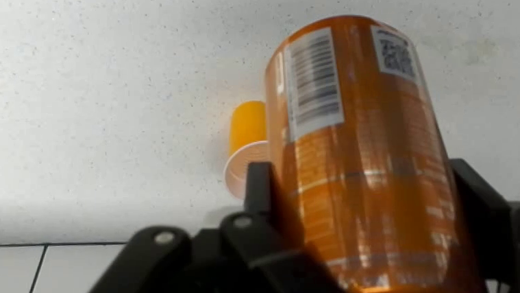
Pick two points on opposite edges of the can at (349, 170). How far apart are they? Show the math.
True size ~ 5.0 cm
Edges: (276, 191), (443, 145)
Size in the image = sqrt((443 - 276)**2 + (191 - 145)**2) = 173 px
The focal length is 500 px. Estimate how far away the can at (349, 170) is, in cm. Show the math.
Distance from the camera = focal length * true size / size in the image = 500 * 5.0 / 173 = 14.5 cm
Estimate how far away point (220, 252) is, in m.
0.119
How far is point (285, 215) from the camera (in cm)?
14.0
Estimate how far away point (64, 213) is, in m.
0.703
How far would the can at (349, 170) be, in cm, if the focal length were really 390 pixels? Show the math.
Distance from the camera = focal length * true size / size in the image = 390 * 5.0 / 173 = 11.3 cm
